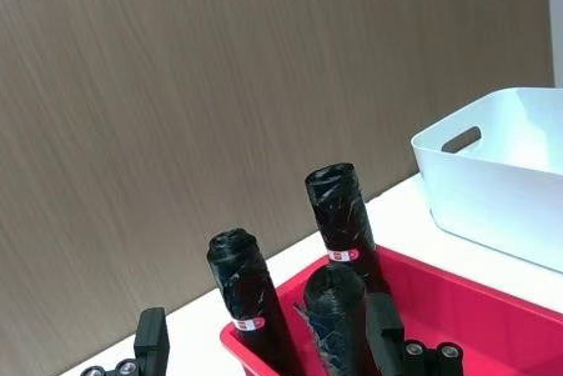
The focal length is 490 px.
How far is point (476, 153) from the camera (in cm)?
63.3
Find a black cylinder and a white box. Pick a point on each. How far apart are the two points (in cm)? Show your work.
Black cylinder: at (235, 256), depth ≈ 37.8 cm
White box: at (532, 192), depth ≈ 44.6 cm
Gap across the image ≈ 27.3 cm
Depth gap = 44.6 - 37.8 = 6.8 cm
Total distance = √(gap across the image² + depth gap²) = √(27.3² + 6.8²) = 28.1 cm
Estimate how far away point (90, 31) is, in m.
0.504
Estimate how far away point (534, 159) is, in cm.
64.0
